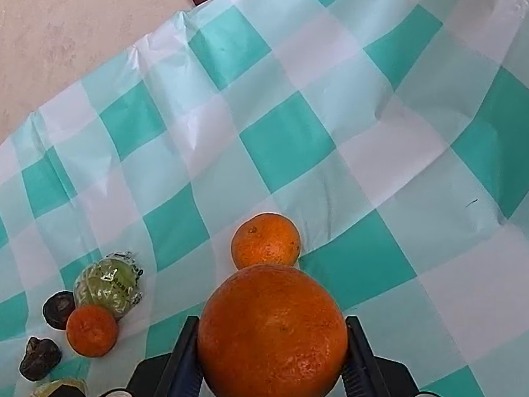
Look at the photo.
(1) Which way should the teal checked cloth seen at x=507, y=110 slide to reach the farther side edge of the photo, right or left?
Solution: Left.
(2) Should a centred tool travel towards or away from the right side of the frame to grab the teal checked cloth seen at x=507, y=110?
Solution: Towards.
